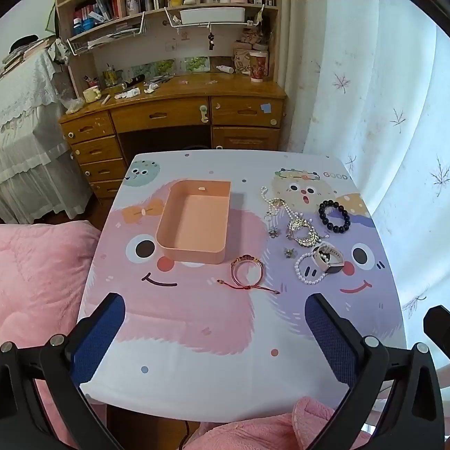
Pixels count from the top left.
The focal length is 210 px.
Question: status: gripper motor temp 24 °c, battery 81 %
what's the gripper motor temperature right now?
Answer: the gripper motor is at 24 °c.

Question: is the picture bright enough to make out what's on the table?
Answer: yes, it's well lit and the things on the table are easy to make out.

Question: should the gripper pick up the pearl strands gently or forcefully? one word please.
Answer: gently

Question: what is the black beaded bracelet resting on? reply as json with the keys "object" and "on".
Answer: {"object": "black beaded bracelet", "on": "table"}

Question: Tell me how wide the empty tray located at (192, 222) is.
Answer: 13.7 centimeters

